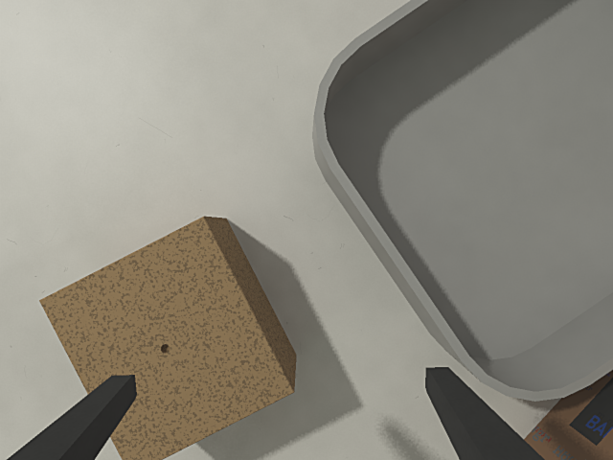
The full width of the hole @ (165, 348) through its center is 0.2 inches.
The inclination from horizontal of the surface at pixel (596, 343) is 90°.
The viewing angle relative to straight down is 1°.
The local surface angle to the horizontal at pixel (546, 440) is 90°.
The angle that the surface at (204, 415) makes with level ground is 0°.
